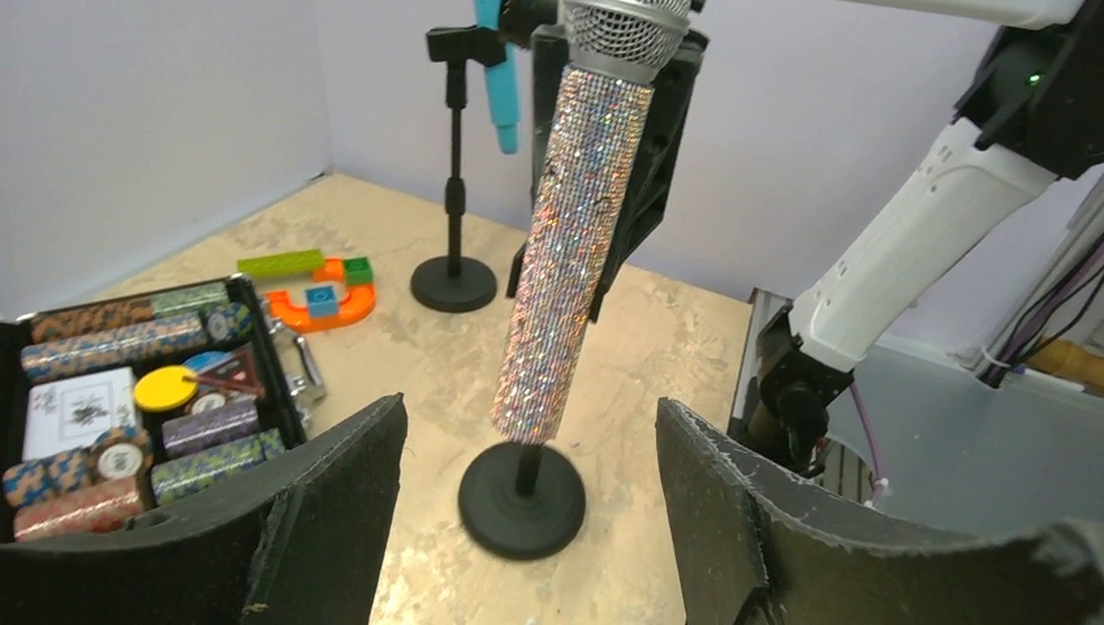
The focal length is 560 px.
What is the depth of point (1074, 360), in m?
0.710
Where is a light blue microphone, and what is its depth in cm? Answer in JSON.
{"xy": [500, 74], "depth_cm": 55.2}
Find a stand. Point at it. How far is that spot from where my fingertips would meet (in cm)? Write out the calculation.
Where the fingertips would meet: pixel (530, 409), depth: about 14.8 cm
Stand: pixel (522, 495), depth: about 47.7 cm
Forward = object depth - fingertip depth = 47.7 - 14.8 = 32.9 cm
Right of the fingertips: about -2.5 cm
Down from the fingertips: about 12.8 cm
Distance = sqrt(forward^2 + right^2 + down^2) = sqrt(32.9^2 + (-2.5)^2 + 12.8^2) = 35.4 cm
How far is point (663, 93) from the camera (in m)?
0.249
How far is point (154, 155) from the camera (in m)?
0.674
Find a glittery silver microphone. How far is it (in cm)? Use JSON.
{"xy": [626, 33], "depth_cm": 20.9}
